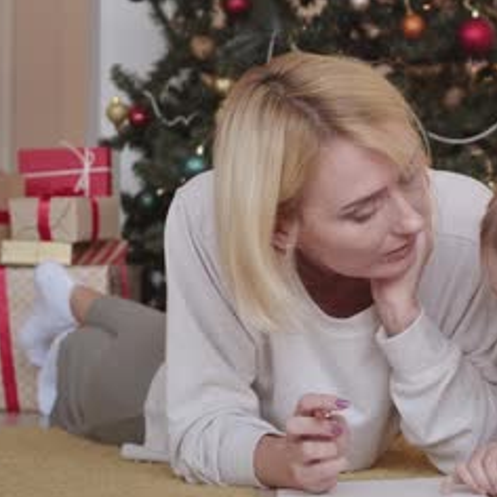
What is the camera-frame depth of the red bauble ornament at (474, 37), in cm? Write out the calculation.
Edges: (478, 16), (478, 54)
True size parallel to the image plane ≈ 8.3 cm
Size in the image = 54 − 16 = 38 px
Focal length ≈ 1510 px
Distance from the camera = focal length × true size / size in the image = 1510 × 8.3 / 38 = 329.8 cm
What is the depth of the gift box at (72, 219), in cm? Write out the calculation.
Edges: (9, 219), (121, 219)
True size parallel to the image plane ≈ 23.1 cm
Size in the image = 121 − 9 = 112 px
Distance from the camera = focal length × true size / size in the image = 1510 × 23.1 / 112 = 311.4 cm
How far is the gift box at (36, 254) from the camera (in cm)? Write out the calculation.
Edges: (0, 252), (73, 255)
True size parallel to the image plane ≈ 15.0 cm
Size in the image = √((73 − 0)² + (255 − 252)²) = 73 px
Distance from the camera = focal length × true size / size in the image = 1510 × 15.0 / 73 = 310.3 cm
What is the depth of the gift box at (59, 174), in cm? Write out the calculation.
Edges: (17, 171), (113, 170)
True size parallel to the image plane ≈ 20.6 cm
Size in the image = √((113 − 17)² + (171 − 170)²) = 96 px
Distance from the camera = focal length × true size / size in the image = 1510 × 20.6 / 96 = 324.0 cm
